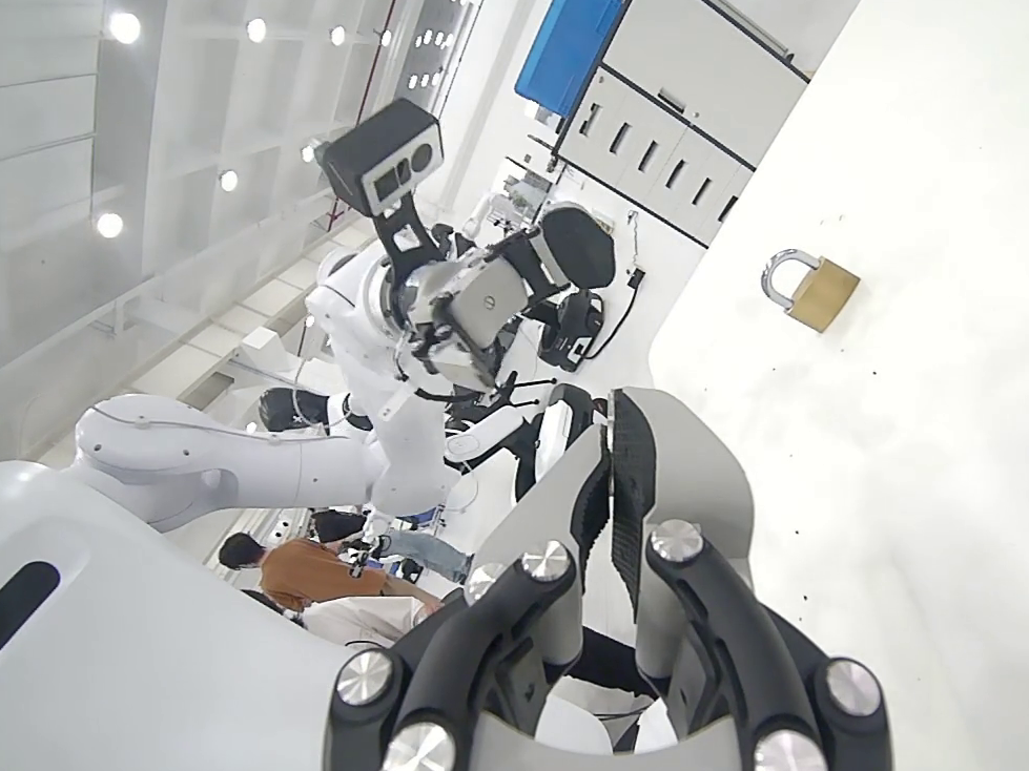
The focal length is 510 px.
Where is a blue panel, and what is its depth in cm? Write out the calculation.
Location: (568, 50)
Edges: (539, 28), (596, 55)
Apparent size = sqrt((596 - 539)^2 + (55 - 28)^2) = 63 px
Actual size ≈ 21.3 cm
Distance from the camera = focal length * actual size / apparent size = 510 * 21.3 / 63 = 172.4 cm
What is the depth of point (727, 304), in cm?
50.9
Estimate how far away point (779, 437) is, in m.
0.352
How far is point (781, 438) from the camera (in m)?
0.348
